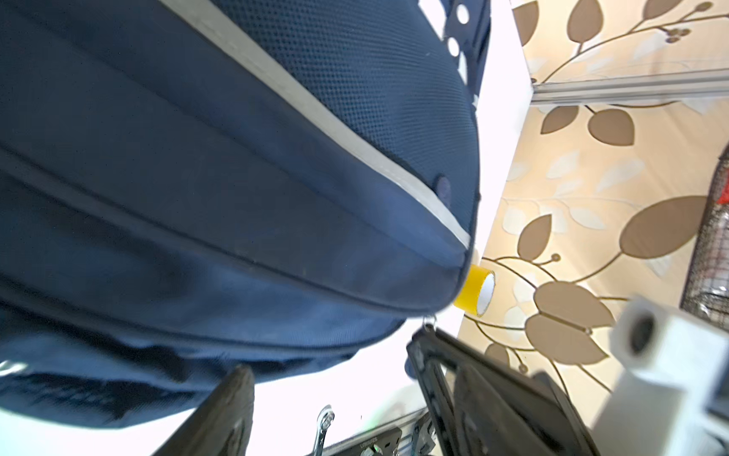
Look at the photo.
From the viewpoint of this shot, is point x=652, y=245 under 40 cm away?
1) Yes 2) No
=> 2
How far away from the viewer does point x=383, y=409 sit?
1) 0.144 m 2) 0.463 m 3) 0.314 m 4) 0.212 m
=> 2
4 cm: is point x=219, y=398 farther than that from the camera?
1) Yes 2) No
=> 1
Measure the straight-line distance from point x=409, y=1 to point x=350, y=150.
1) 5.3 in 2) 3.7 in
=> 2
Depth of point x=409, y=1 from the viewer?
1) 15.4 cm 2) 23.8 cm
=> 1
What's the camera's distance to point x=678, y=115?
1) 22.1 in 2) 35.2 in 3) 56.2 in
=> 1
